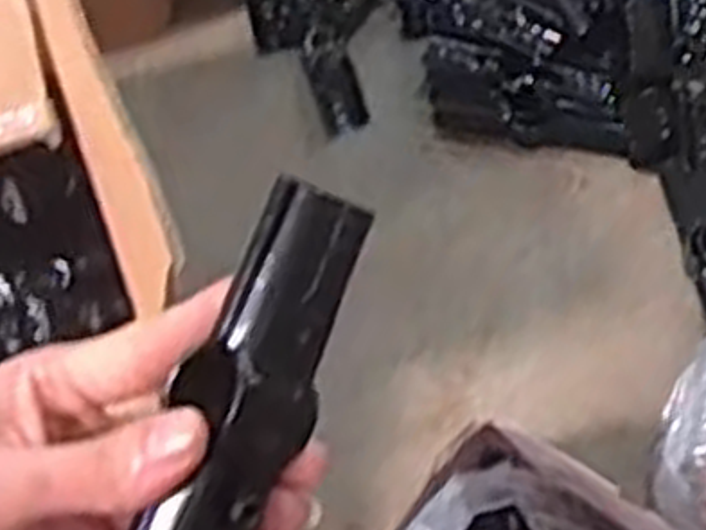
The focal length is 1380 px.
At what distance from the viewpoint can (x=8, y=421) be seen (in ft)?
1.35

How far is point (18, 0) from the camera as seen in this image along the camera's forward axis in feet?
2.77

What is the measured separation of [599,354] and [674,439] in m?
0.12

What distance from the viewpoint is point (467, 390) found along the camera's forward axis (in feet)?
2.93

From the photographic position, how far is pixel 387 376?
2.958 ft

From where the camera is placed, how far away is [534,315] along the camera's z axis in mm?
909

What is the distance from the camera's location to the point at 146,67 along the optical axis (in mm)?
991

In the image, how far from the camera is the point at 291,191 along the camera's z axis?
0.39 m

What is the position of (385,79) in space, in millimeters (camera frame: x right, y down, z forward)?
(23, -129, 957)

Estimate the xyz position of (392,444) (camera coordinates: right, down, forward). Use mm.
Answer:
(26, 113, 882)

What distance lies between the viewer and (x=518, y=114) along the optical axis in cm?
93.0

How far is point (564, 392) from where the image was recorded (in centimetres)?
88.7

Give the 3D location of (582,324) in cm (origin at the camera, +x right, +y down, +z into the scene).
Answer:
(15.2, 3.9, 90.4)

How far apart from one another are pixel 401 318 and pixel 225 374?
532mm
